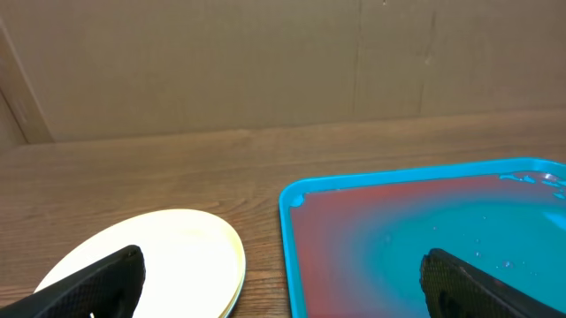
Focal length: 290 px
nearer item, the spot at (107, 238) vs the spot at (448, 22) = spot at (107, 238)
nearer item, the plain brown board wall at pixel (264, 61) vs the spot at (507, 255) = spot at (507, 255)
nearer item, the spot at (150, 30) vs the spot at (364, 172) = spot at (364, 172)
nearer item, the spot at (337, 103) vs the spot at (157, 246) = spot at (157, 246)
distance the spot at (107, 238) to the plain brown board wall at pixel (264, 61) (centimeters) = 40.6
